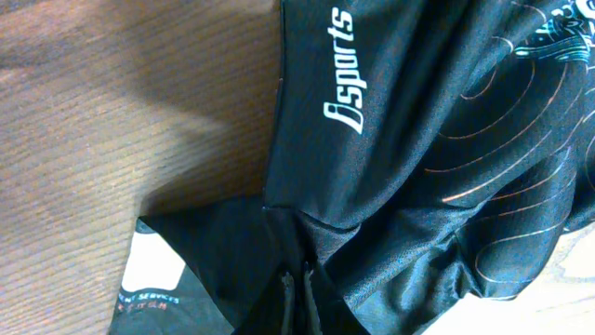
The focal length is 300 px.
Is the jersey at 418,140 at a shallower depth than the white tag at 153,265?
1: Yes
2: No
1
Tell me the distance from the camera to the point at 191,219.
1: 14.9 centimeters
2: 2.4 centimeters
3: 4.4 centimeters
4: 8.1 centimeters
1
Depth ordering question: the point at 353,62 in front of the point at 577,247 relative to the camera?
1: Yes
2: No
1
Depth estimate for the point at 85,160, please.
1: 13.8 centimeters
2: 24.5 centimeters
1
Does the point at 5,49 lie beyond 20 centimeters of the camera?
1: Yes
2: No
2
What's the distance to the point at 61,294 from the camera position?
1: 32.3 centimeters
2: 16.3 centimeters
2
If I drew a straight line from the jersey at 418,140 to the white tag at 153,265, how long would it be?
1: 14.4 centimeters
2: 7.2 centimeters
1
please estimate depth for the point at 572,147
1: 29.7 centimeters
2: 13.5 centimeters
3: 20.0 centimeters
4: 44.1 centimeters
2
